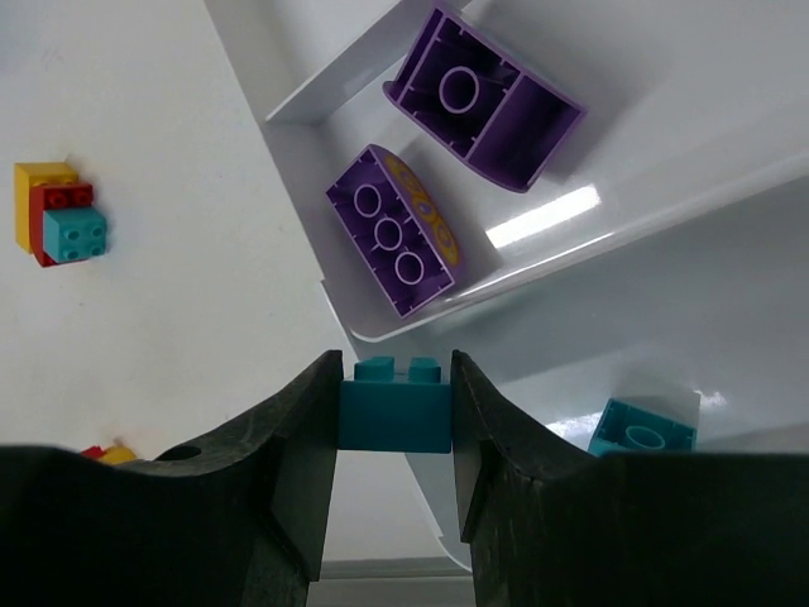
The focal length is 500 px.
If a sensor reports each object's distance from the lens in meters, which reading would be lower, the purple brick at (501, 119) or the yellow brick at (29, 173)?
(A) the purple brick (B) the yellow brick

A

Moving the yellow brick at (29, 173) which way, left or right, would make it more off-centre in the picture?
(A) left (B) right

A

Suppose the tray at (695, 125) gets bumped rightward in the photo. Does that move it toward the centre?
(A) yes (B) no

B

Would nudging the yellow brick at (29, 173) leftward in the camera's view give it more room from the purple brick at (501, 119)?
(A) no (B) yes

B

If this image were mirrored left-to-right, would the teal brick at (73, 233) then be to the left or right of the purple brick at (501, 119)?
(A) right (B) left

A

Cutting a taut straight cable from the camera to each object, which object, the purple brick at (501, 119) or the yellow brick at (29, 173), gets the longer cable?
(A) the purple brick (B) the yellow brick

B

